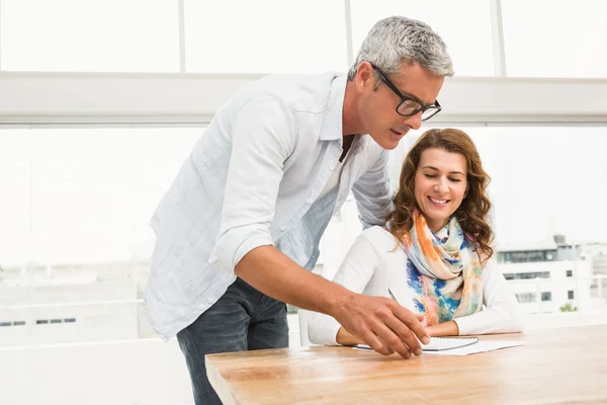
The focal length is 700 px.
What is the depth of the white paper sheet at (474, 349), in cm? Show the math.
Endpoints: (435, 354), (518, 341)
True span: about 15.1 cm
Span in pixels = sqrt((518 - 435)^2 + (354 - 341)^2) = 84 px
Depth = focal length * true span / span in pixels = 700 * 15.1 / 84 = 125.8 cm
